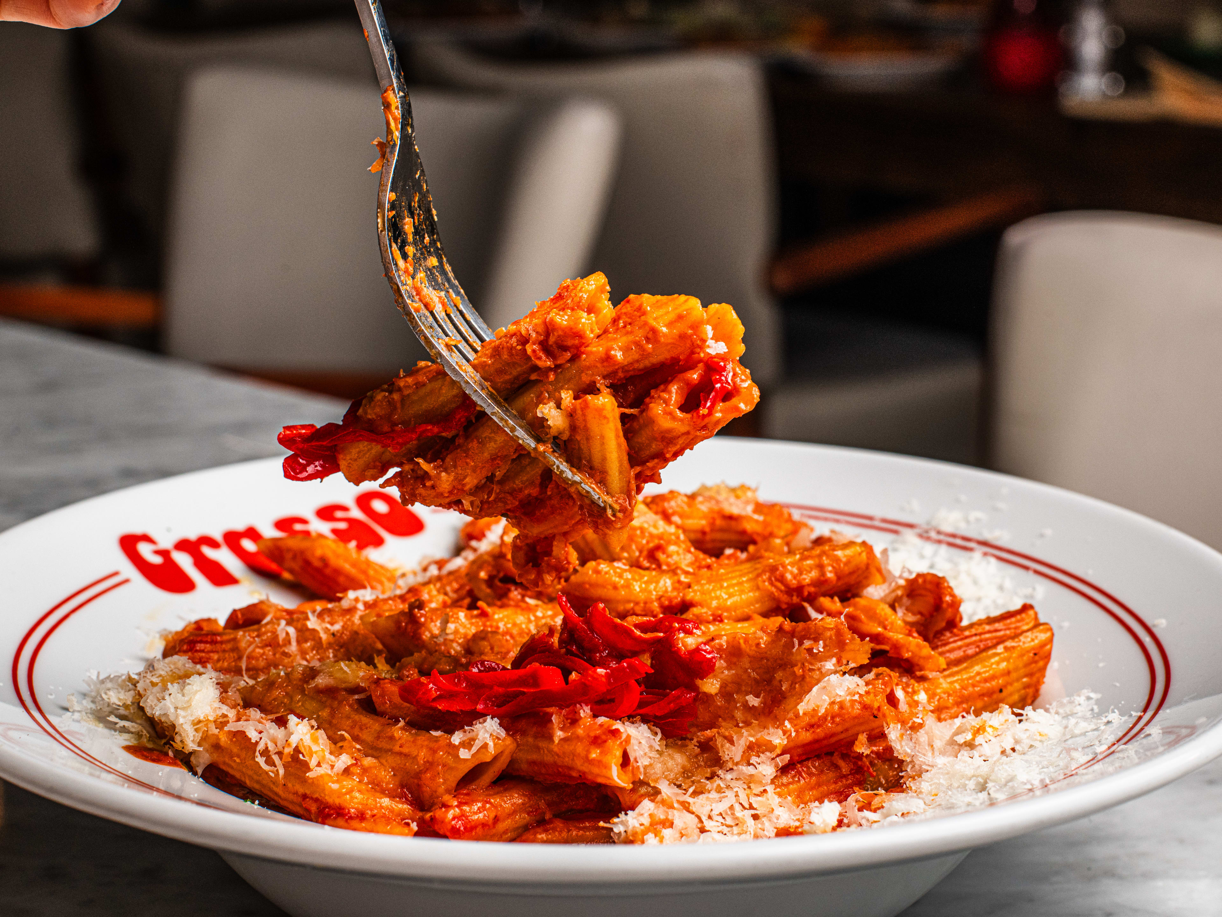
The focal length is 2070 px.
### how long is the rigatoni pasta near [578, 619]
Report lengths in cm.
17.6 centimeters.

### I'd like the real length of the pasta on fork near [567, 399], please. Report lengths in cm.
8.7 centimeters.

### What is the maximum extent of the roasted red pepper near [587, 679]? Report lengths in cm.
6.0 centimeters.

